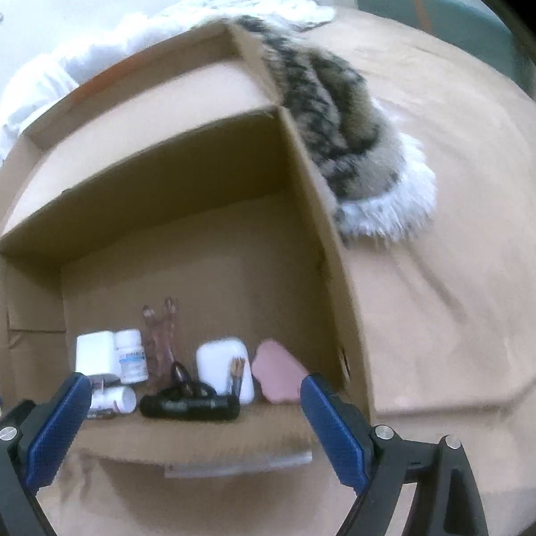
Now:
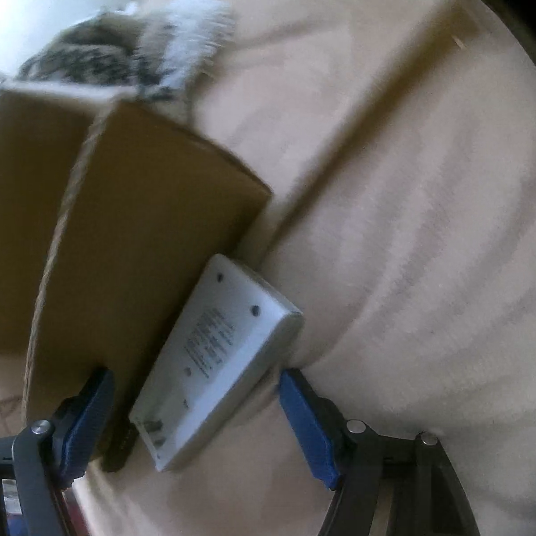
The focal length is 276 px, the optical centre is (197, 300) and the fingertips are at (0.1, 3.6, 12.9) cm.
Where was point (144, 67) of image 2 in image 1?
[347, 178]
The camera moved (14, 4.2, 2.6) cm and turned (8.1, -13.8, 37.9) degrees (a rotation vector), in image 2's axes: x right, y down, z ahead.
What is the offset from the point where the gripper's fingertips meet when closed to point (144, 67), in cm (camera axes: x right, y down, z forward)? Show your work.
Same point in image 1: (347, 178)
Lens distortion: too large to triangulate
Estimated depth ≈ 17.3 cm
Right of the camera ≈ -4.7 cm
Down from the camera ≈ -20.4 cm
Offset = (right, down, depth) - fingertips = (-4.7, -20.4, 17.3) - (0.1, 3.6, 12.9) = (-4.8, -24.0, 4.4) cm
Is that point where the fingertips would close? no
